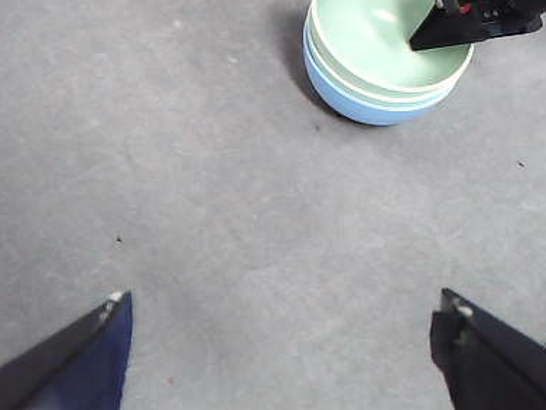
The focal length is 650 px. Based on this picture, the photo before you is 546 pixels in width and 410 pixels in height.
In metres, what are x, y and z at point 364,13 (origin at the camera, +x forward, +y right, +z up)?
(0.578, 0.082, 0.171)

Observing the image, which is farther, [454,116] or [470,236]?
[454,116]

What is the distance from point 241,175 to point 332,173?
7.6 cm

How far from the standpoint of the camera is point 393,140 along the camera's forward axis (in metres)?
0.568

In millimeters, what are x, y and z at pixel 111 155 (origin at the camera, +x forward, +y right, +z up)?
(520, -127, 40)

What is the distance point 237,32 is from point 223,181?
16.3 cm

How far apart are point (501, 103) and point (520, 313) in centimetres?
20.9

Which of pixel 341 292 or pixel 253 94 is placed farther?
pixel 253 94

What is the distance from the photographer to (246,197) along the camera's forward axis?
51.9 cm

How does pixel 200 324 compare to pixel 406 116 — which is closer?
pixel 200 324

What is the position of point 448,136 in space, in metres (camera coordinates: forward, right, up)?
(0.581, 0.157, 0.061)

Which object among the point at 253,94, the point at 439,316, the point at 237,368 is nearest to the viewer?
the point at 439,316

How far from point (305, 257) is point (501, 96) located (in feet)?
0.871

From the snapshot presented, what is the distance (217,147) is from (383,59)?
17.1cm

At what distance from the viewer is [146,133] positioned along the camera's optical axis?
534mm

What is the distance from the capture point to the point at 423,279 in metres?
0.508

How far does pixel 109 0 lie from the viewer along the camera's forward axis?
599 mm

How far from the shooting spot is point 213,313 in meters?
0.469

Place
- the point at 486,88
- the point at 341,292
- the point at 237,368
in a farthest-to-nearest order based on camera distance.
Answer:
the point at 486,88 > the point at 341,292 > the point at 237,368

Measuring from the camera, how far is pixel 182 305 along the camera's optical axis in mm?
469

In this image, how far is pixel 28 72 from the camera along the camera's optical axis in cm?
54.7

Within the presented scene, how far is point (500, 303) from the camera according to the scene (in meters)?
0.509

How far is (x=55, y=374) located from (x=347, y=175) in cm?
45.9
